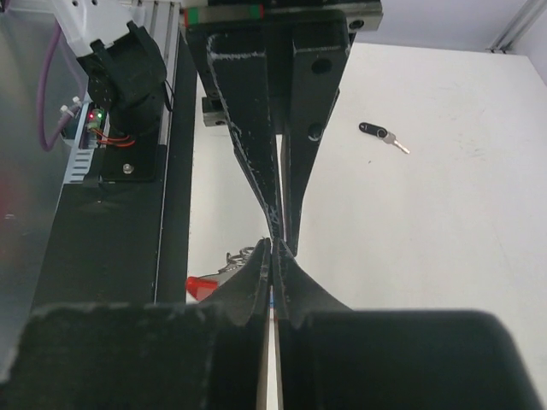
The surface at (281, 229) and the surface at (325, 260): which one is nearer to the camera? surface at (281, 229)
The surface at (138, 289) and the surface at (289, 183): which one is nearer to the camera? surface at (289, 183)
The surface at (205, 215) and the surface at (179, 52): which one is nearer to the camera? surface at (205, 215)
What's the camera depth reading for the surface at (83, 266)? Use cm. 38.7
Measure the straight-line distance from the surface at (325, 260) to the surface at (281, 229). Use cm. 26.3
How much is the distance from the surface at (179, 52) to the surface at (289, 183)? Use cm. 52.3
Distance of the surface at (205, 215) relative to the surface at (83, 266)? Use cm. 15.5
